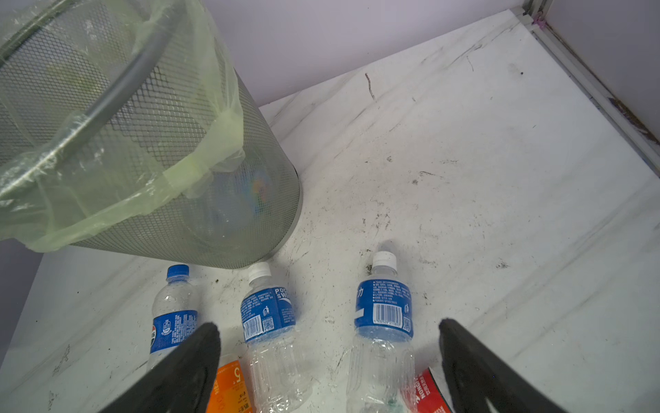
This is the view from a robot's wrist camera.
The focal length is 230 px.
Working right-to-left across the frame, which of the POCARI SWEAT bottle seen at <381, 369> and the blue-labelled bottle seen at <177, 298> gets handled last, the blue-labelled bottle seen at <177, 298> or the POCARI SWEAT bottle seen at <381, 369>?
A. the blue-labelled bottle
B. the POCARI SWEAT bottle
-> A.
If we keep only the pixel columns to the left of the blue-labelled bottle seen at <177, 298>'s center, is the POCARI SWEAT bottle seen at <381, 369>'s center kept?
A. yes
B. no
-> B.
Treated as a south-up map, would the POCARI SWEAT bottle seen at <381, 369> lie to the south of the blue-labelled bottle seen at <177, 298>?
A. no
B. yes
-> A.
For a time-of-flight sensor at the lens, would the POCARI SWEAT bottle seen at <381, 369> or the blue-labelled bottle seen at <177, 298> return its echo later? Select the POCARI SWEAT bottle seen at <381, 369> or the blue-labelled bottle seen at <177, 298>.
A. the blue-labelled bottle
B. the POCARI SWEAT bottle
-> A.
